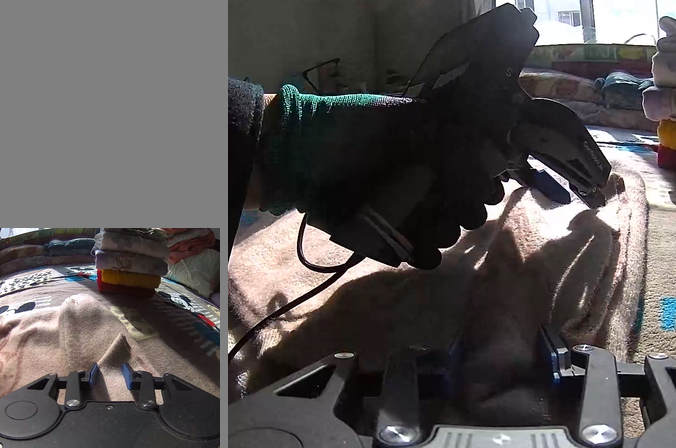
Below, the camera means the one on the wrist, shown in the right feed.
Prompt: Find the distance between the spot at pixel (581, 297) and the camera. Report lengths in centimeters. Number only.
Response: 16.1

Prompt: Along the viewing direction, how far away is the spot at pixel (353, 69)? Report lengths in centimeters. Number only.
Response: 199.5

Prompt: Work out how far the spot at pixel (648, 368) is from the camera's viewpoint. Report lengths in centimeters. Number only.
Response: 7.3

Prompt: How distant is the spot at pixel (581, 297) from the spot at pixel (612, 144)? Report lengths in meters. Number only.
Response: 0.682

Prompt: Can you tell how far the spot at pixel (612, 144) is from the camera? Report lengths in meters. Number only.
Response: 0.726

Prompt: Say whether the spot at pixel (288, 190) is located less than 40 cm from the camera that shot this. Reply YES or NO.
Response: YES

